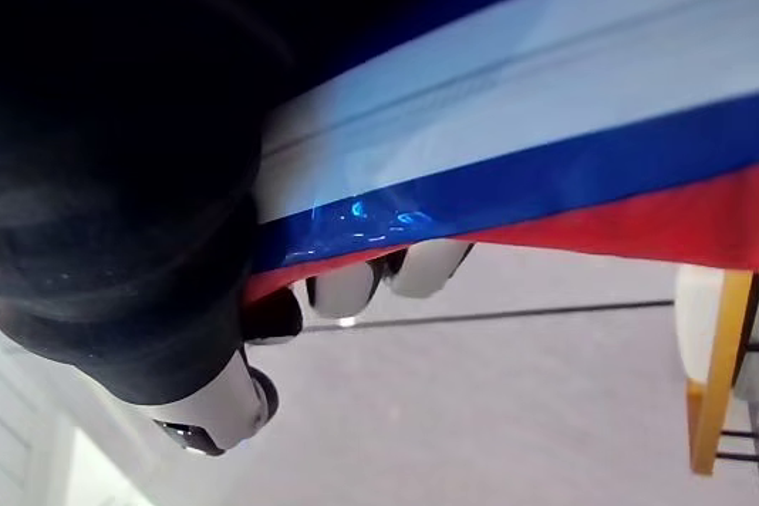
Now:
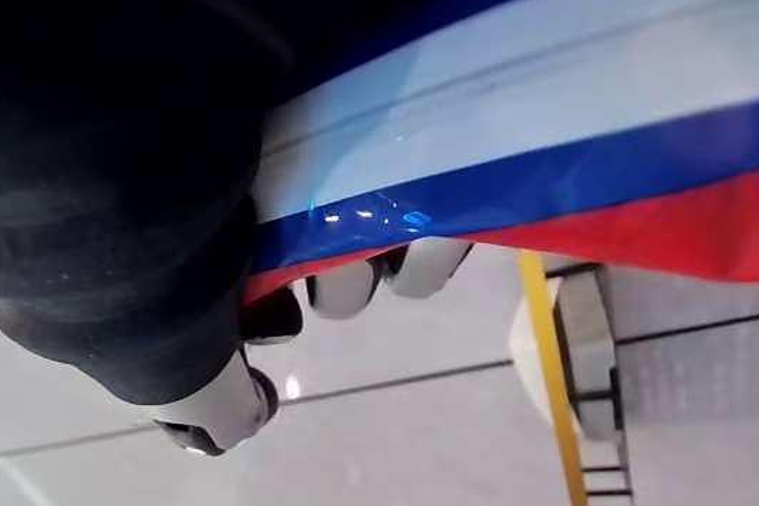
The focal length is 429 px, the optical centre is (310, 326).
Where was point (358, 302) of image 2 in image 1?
on the gripper
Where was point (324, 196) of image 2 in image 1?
moved
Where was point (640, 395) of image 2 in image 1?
out of view
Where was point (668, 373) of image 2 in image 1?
out of view
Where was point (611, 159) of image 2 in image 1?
on the gripper
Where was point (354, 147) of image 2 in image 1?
moved
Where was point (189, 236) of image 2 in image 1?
on the gripper
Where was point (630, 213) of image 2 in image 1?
on the gripper
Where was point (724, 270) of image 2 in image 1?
on the gripper
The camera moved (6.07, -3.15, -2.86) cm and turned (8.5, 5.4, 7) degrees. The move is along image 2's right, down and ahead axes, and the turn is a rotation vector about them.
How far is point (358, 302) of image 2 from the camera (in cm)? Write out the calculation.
Match in image 1: it moves with the camera, so can't triangulate
Depth ≈ 12.6 cm
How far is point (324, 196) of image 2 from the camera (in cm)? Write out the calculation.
Match in image 1: it moved, so can't triangulate
Depth ≈ 6.8 cm
